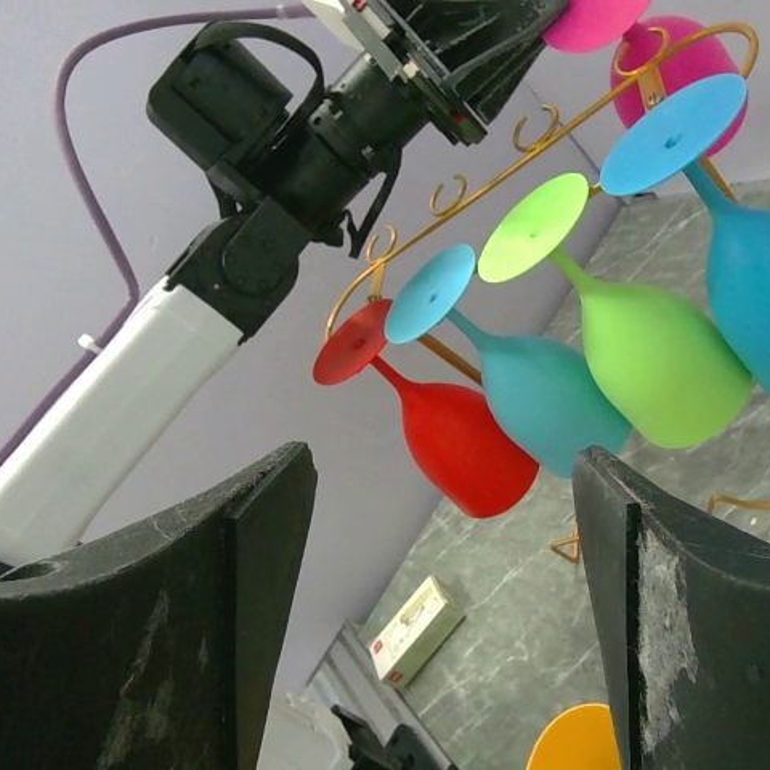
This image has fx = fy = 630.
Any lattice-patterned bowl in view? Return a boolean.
False
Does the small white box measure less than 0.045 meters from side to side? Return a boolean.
False
